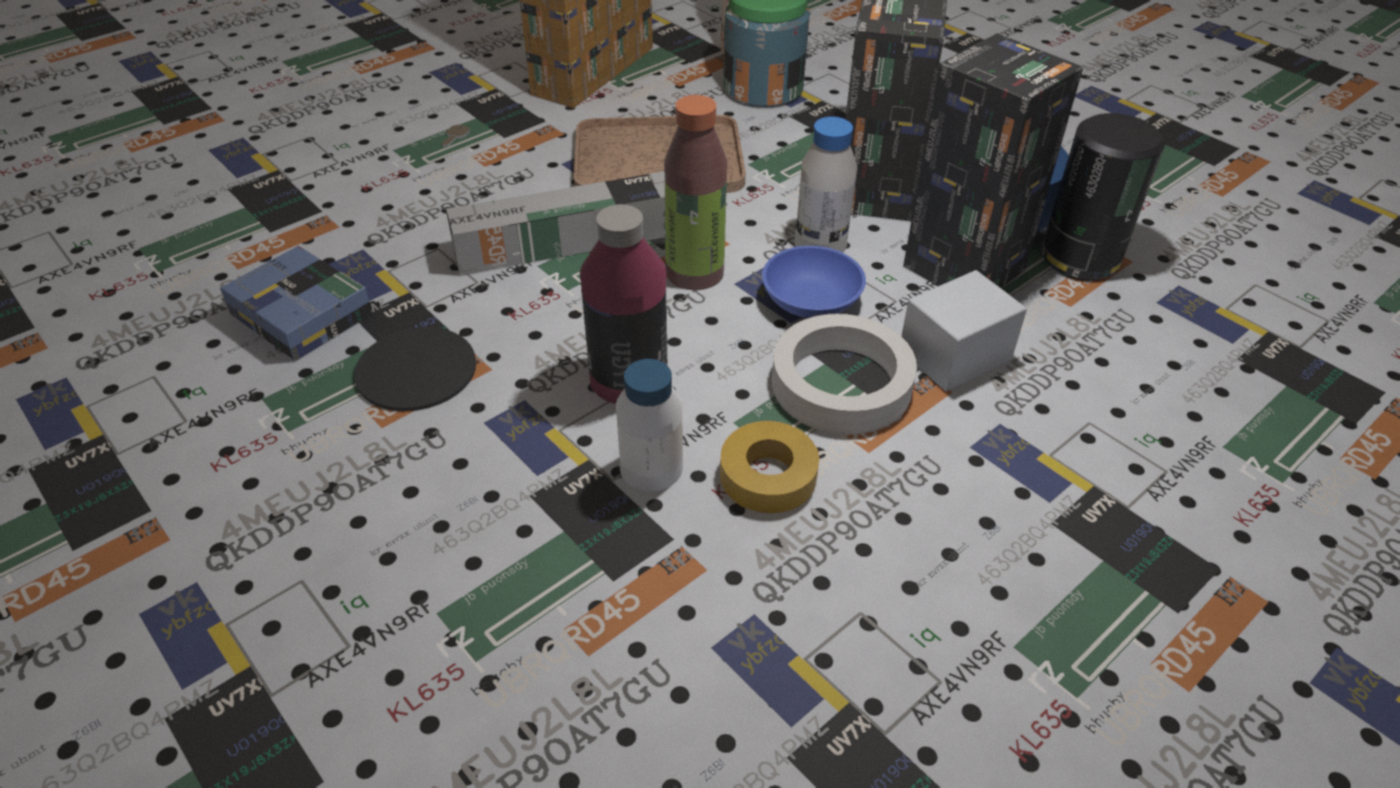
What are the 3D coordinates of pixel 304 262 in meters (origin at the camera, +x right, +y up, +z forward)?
(-0.316, 0.105, 0.816)

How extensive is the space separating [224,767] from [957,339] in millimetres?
527

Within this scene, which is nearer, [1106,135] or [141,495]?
[141,495]

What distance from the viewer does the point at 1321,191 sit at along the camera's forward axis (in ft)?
3.118

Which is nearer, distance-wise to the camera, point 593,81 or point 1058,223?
point 1058,223

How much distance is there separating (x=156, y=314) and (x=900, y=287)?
60.0cm

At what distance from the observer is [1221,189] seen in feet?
3.122

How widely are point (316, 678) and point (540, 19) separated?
67.6 centimetres

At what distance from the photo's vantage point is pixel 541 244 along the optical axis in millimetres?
854

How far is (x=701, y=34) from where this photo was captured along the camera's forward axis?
117.5cm

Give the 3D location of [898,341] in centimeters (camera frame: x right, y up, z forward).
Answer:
(14.8, 3.9, 75.9)

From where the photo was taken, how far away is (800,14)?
0.999m

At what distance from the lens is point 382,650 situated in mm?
597

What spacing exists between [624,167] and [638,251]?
321mm

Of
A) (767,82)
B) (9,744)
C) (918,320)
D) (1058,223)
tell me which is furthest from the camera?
(767,82)

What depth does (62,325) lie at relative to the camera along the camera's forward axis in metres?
0.802

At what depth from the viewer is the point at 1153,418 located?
73.7 cm

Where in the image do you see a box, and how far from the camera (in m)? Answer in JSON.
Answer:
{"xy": [548, 222], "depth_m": 0.842}
